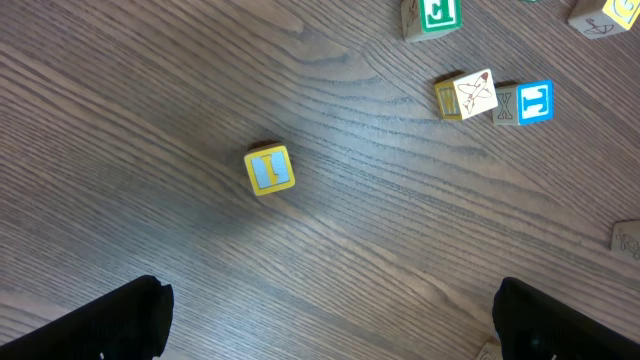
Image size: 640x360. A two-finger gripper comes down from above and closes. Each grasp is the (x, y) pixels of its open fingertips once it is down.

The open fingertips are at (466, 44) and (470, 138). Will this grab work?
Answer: Yes

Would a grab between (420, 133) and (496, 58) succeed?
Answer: Yes

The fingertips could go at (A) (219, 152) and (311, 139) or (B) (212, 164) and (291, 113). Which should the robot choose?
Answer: A

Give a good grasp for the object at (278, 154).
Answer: [[237, 175], [302, 155]]

